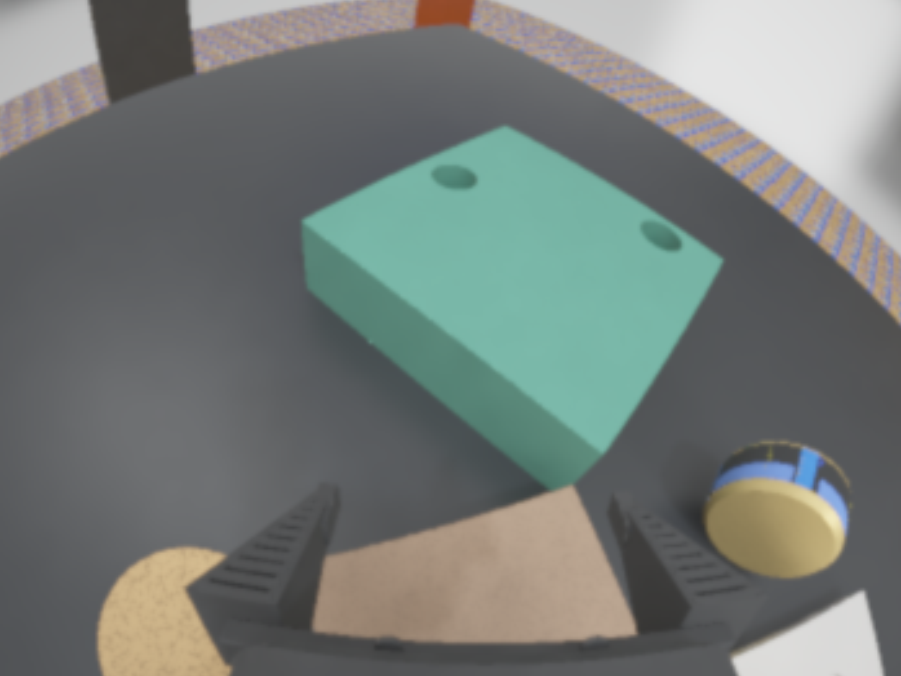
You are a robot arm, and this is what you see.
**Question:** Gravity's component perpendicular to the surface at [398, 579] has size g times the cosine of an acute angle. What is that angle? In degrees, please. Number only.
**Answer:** 0

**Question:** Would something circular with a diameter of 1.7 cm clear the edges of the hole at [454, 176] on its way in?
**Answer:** Yes

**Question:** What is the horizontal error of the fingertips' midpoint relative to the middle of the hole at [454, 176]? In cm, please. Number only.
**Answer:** 24.7

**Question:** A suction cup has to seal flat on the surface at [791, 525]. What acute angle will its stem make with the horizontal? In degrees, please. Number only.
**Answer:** 0

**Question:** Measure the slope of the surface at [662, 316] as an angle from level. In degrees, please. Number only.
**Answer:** 0

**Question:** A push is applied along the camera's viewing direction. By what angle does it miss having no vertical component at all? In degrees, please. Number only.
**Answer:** 51

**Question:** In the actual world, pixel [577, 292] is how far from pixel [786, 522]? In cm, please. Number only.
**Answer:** 17.1

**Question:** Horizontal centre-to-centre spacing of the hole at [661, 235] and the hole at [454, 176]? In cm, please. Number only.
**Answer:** 15.3

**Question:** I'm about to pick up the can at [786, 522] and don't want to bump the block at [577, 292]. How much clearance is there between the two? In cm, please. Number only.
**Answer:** 6.5

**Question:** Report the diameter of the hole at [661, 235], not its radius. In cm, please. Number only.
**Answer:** 3.5

